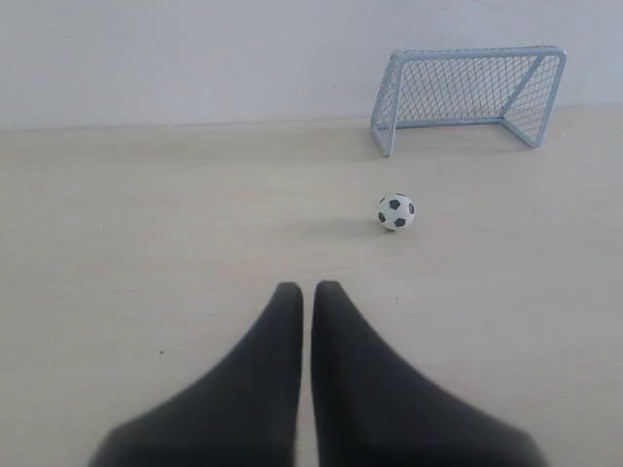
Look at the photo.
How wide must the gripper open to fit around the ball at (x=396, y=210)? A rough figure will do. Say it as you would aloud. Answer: Three centimetres
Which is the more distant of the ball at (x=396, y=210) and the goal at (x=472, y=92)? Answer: The goal
